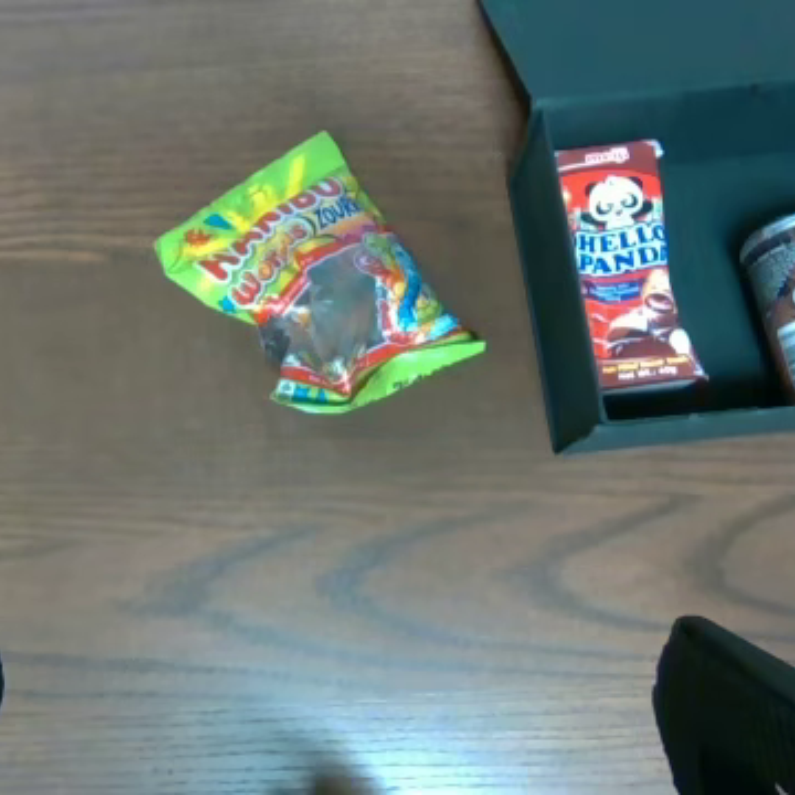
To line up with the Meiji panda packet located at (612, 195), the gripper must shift right.
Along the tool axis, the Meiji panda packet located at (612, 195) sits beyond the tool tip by 13 inches.
